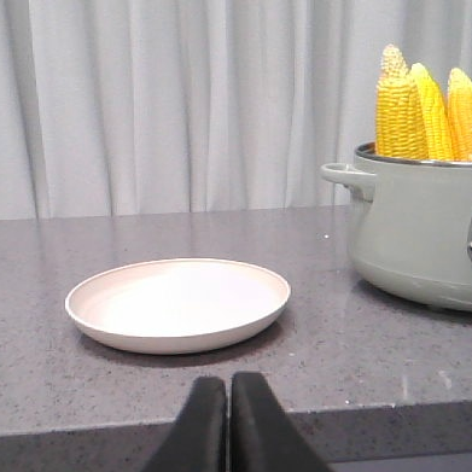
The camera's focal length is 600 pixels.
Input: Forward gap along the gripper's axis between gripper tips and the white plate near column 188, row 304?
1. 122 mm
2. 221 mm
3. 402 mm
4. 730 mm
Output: 3
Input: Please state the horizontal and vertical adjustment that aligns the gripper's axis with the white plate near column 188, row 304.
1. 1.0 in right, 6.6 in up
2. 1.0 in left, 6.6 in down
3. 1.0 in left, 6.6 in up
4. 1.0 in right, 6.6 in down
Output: 2
